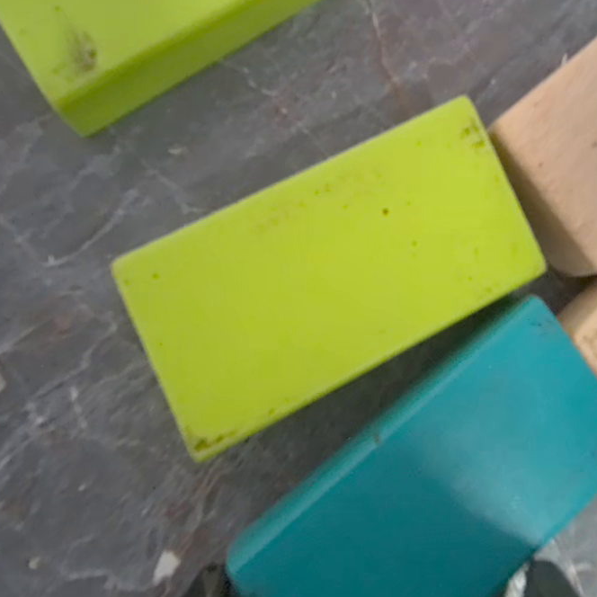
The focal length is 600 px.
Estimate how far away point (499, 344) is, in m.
0.092
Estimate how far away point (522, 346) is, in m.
0.093
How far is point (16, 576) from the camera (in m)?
0.092
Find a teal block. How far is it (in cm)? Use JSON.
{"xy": [385, 552], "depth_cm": 8.6}
